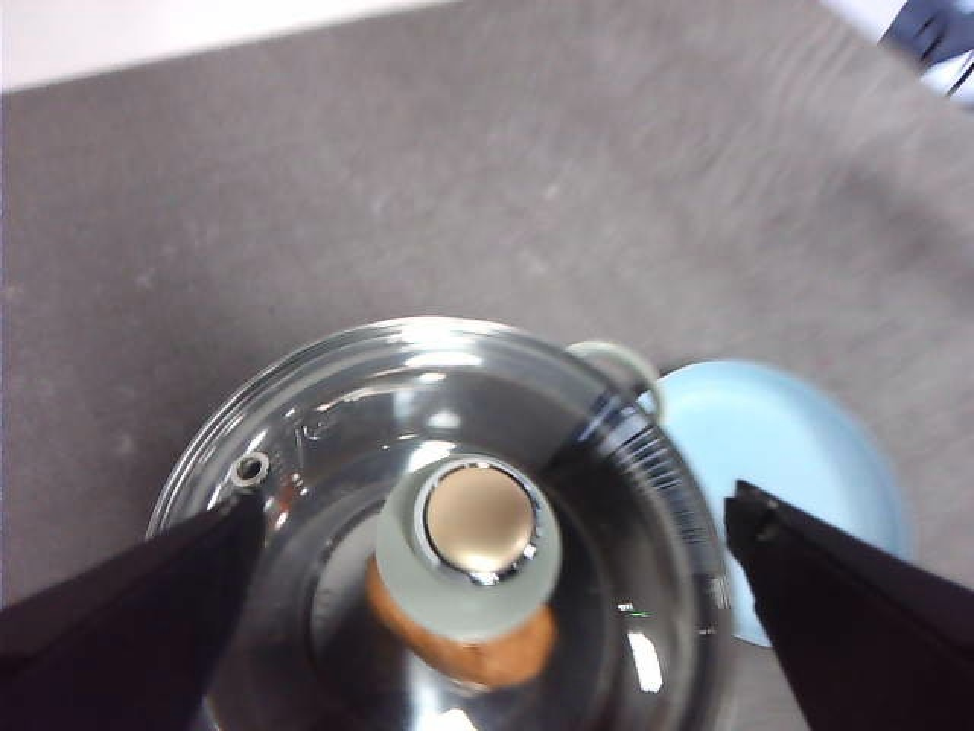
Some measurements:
Could you estimate how far the blue plate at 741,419 is from the fingertips of the gripper?
42.1 cm
In the wrist camera, up or down from the end effector centerline, how far is the lid at 492,556?
Down: 7.6 cm
what's the side-to-side gap from the fingers to the lid at 492,556
Left: 0.2 cm
How far to go forward till I'm level with the lid at 492,556?
9.0 cm
